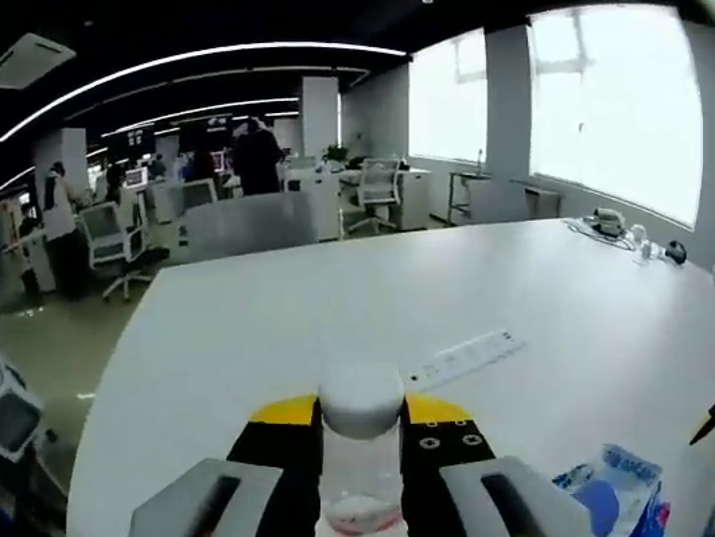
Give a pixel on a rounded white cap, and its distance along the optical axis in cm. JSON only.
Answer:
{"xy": [361, 399], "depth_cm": 9.8}

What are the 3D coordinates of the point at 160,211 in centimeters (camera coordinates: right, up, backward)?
(-321.2, 92.6, -378.2)

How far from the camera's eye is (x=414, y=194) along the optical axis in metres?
3.302

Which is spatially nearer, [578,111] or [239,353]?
[239,353]

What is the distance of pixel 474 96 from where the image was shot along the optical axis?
9.037ft

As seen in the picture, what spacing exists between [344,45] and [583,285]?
411.6 cm

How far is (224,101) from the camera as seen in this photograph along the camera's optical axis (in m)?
4.456

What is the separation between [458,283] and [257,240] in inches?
24.59

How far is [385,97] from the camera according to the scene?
449.7cm

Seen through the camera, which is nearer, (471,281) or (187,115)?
(471,281)

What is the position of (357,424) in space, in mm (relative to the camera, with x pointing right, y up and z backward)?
(0, -59, -96)

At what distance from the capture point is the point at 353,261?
735mm

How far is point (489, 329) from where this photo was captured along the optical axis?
1.502 feet

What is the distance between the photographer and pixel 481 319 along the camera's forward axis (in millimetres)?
488

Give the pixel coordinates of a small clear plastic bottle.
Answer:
(361, 482)

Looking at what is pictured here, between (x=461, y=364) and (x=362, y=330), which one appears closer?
(x=461, y=364)

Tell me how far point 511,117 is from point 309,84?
396.5 centimetres

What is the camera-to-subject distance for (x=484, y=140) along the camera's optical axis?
282.5 centimetres

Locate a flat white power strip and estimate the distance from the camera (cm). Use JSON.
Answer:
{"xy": [463, 355], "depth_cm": 40.2}

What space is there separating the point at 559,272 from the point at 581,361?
0.397 m
